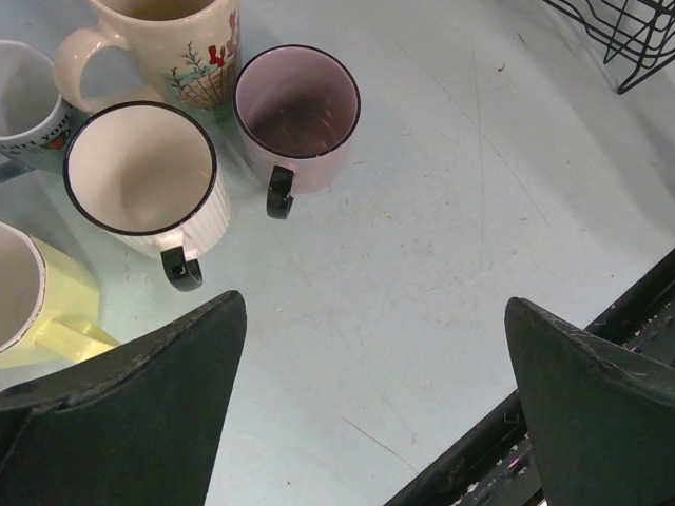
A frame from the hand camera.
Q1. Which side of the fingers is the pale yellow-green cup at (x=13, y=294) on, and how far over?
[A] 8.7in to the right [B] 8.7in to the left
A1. [B]

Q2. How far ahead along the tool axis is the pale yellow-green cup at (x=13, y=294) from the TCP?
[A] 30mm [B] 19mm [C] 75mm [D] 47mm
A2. [C]

